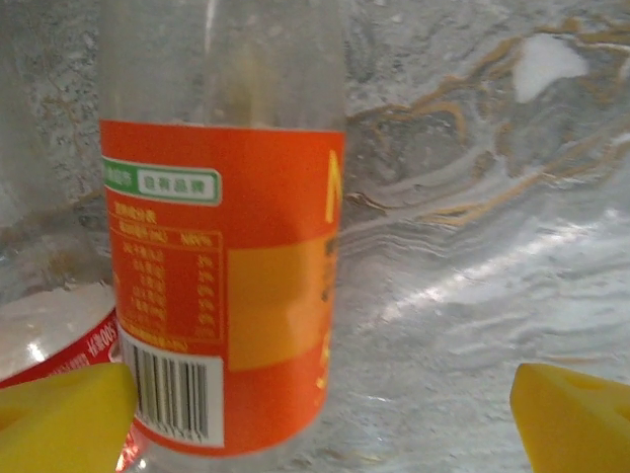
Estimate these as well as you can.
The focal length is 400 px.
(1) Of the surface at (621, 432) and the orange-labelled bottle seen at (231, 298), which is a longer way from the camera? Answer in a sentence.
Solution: Given the surface at (621, 432) and the orange-labelled bottle seen at (231, 298), the farther one from the lens is the orange-labelled bottle seen at (231, 298).
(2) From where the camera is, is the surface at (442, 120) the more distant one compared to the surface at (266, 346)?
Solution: Yes
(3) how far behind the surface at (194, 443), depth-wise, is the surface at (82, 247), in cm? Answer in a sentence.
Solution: The front-to-back separation from the surface at (194, 443) back to the surface at (82, 247) is 5.2 cm.
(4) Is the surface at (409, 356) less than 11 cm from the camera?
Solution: No
